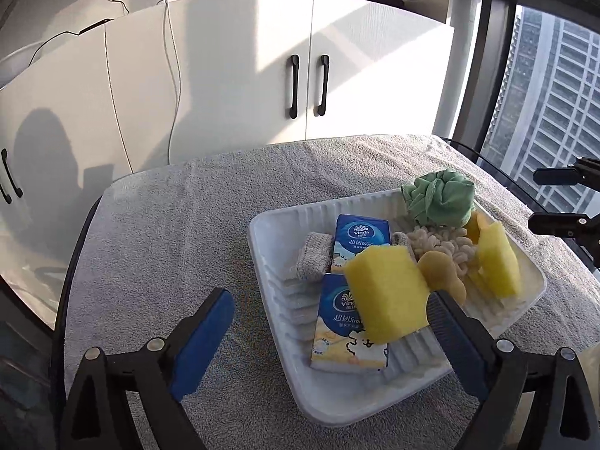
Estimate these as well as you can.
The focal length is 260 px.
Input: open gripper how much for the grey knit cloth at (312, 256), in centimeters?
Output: 2.8 cm
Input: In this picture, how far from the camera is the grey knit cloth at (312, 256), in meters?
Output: 0.216 m
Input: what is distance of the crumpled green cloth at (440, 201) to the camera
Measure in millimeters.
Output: 238 mm
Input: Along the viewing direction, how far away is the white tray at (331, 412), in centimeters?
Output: 12.0 cm
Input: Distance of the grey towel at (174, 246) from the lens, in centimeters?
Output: 23.9 cm
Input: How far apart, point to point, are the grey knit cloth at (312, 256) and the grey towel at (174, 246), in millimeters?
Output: 155 mm
